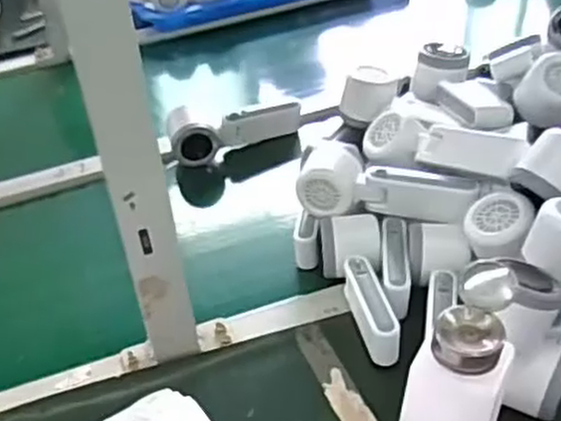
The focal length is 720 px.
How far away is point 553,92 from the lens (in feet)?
2.337

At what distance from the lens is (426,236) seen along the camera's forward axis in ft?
2.176

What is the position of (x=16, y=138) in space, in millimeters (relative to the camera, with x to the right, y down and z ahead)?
(-404, -106, 1105)

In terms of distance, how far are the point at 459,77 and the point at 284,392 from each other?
419 mm

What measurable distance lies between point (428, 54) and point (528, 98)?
133 mm

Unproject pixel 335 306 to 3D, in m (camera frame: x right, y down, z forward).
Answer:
(0.050, 0.090, 0.671)

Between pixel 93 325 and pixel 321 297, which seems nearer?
pixel 321 297

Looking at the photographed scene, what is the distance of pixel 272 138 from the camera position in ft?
3.055

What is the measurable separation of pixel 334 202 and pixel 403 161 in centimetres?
8.9

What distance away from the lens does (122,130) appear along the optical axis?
0.484 meters

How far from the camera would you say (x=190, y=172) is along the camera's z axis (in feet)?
2.911

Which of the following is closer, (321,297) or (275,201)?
(321,297)

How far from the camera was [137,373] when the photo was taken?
1.976 feet

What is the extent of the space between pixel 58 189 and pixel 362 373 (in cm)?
49.5

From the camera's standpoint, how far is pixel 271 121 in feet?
3.000

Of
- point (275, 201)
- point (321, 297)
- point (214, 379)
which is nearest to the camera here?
point (214, 379)

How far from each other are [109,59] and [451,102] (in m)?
0.435

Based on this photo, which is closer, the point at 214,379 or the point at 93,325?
the point at 214,379

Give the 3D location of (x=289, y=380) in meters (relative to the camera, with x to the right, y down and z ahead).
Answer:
(0.008, 0.145, 0.600)

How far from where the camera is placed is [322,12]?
1278mm

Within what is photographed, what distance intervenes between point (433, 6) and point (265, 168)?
0.626 metres

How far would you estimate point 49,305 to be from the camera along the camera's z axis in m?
0.983

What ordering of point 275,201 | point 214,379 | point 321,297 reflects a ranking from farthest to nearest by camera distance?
point 275,201 → point 321,297 → point 214,379
